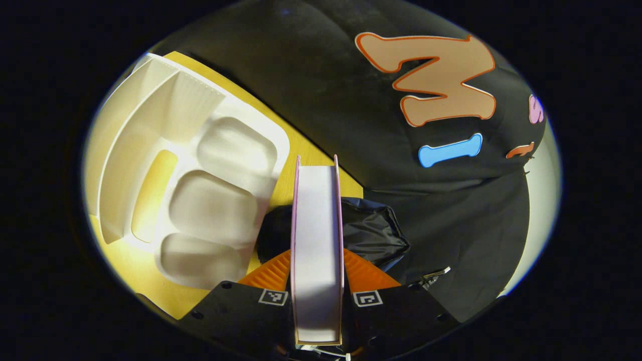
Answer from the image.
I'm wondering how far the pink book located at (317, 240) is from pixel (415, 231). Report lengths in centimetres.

The distance is about 88.7 cm.

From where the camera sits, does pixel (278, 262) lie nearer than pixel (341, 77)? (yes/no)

yes

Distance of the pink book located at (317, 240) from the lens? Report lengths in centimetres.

The pink book located at (317, 240) sits about 10.4 cm away.

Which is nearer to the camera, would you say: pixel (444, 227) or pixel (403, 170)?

Pixel (403, 170) is in front.

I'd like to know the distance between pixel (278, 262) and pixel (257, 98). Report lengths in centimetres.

Roughly 41.2 cm.

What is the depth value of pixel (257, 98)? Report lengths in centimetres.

Roughly 33.6 cm from the viewpoint.

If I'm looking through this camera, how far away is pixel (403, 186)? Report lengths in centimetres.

Maybe 72.8 cm.

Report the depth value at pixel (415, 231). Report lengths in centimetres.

Approximately 75.6 cm.

